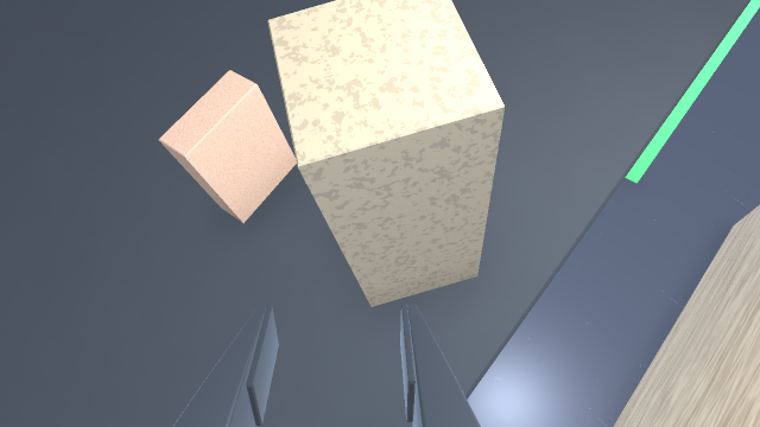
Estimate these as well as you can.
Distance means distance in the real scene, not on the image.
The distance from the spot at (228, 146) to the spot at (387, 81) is 198 mm.
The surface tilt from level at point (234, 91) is 0 deg.
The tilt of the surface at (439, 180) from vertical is 0 deg.
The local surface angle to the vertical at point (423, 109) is 90 deg.
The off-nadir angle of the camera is 28 deg.
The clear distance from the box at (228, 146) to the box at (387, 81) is 73 mm.
